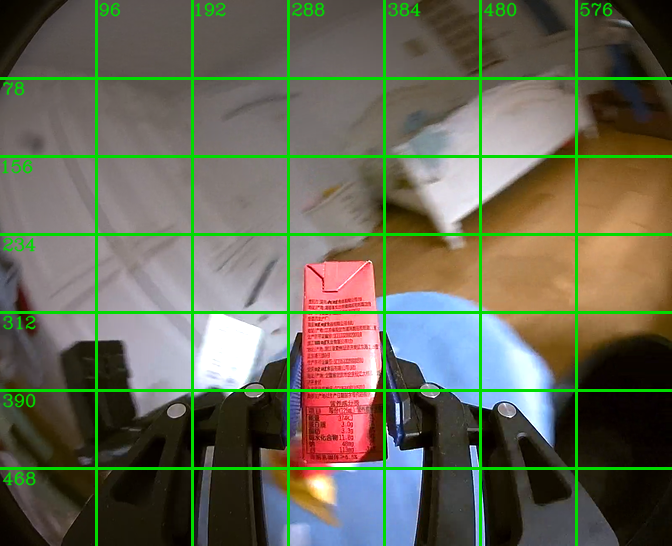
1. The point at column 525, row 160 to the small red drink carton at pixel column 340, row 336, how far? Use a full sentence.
The distance from the point at column 525, row 160 to the small red drink carton at pixel column 340, row 336 is 2.0m.
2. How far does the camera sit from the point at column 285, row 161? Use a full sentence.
The distance from the camera to the point at column 285, row 161 is 2.8m.
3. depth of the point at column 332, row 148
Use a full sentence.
From the viewpoint of this photo, the point at column 332, row 148 is 3.1m away.
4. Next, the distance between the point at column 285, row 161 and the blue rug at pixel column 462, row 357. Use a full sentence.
The 3D distance between the point at column 285, row 161 and the blue rug at pixel column 462, row 357 comes to 3.0m.
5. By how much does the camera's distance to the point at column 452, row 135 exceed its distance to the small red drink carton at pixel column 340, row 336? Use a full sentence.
With the small red drink carton at pixel column 340, row 336 set to zero depth, the point at column 452, row 135 sits at 1.1m.
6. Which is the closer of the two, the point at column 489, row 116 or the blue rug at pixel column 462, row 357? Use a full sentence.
In this photo, of the point at column 489, row 116 and the blue rug at pixel column 462, row 357, the one closer to the camera is the blue rug at pixel column 462, row 357.
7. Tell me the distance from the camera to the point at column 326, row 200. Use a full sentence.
The distance from the camera to the point at column 326, row 200 is 2.6m.
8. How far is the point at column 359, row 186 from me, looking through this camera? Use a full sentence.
The camera's distance to the point at column 359, row 186 comes out to 2.8m.
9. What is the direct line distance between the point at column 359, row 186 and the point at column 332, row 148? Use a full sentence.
The Euclidean distance from the point at column 359, row 186 to the point at column 332, row 148 measures 0.8m.
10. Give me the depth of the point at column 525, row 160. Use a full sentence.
From the viewpoint of this photo, the point at column 525, row 160 is 1.3m away.
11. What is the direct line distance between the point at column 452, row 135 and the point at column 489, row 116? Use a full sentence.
Measured in 3D, the distance from the point at column 452, row 135 to the point at column 489, row 116 is 0.4m.
